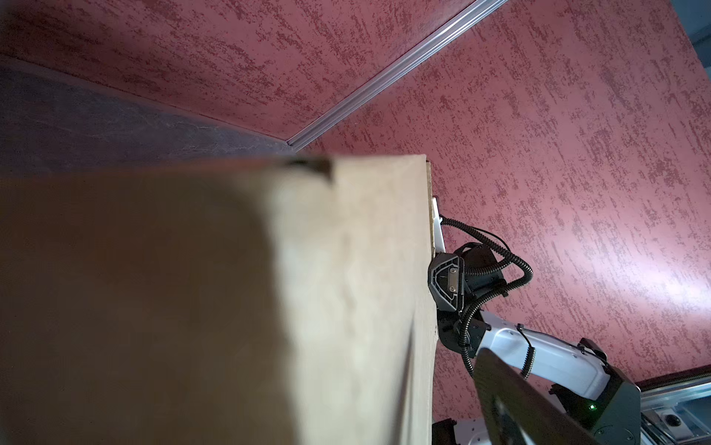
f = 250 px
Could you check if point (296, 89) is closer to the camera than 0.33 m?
no
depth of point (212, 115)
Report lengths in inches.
Its depth is about 20.0 in.
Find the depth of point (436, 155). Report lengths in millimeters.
Depth: 727 mm.
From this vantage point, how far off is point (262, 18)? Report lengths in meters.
Maybe 0.360 m.
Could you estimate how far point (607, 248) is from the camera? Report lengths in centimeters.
64.7 cm, roughly.
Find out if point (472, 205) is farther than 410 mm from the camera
yes
